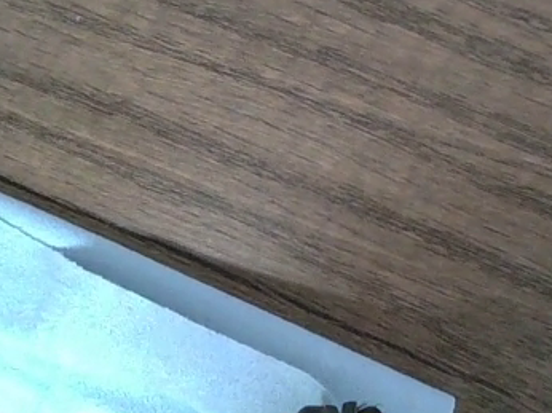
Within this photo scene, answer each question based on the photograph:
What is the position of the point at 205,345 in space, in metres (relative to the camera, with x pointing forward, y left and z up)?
(0.121, 0.014, -0.027)

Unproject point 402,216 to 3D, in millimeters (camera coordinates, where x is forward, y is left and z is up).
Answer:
(119, -25, -2)

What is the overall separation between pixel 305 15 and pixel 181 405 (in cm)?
8.0

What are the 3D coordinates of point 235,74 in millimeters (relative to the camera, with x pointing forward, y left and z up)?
(125, 8, 26)

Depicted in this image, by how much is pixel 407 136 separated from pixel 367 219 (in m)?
0.018

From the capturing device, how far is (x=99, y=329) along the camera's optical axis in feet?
0.407

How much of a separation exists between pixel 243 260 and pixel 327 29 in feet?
0.159

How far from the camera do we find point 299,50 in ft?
0.405

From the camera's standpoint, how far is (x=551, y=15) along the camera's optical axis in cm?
11.7

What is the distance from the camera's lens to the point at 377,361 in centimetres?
11.9

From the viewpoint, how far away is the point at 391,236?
0.120 metres

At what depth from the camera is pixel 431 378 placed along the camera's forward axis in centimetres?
11.7

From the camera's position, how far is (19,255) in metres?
0.127

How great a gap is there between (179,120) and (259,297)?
0.039 metres

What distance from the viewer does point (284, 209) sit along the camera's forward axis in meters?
0.123

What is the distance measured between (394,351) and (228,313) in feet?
0.108

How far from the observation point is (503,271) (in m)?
0.116
